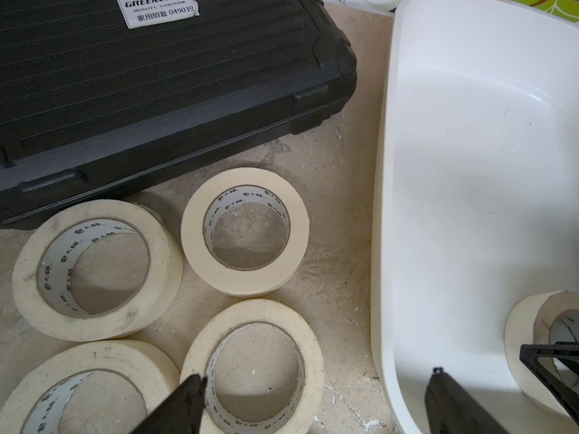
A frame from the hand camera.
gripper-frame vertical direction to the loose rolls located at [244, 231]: down
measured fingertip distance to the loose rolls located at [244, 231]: 219mm
